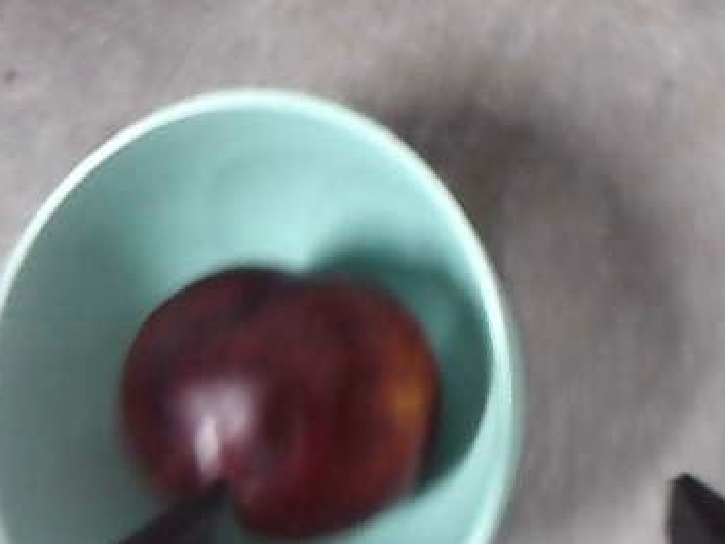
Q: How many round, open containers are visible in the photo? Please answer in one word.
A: One
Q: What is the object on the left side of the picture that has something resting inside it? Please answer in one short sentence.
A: It is a round, open container resembling a bowl or cup.
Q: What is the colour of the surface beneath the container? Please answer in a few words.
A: Brownish grey
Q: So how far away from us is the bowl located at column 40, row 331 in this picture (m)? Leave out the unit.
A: 0.208
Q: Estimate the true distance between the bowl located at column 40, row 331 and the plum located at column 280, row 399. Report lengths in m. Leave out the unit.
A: 0.065
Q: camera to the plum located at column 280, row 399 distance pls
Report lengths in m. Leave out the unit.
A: 0.173
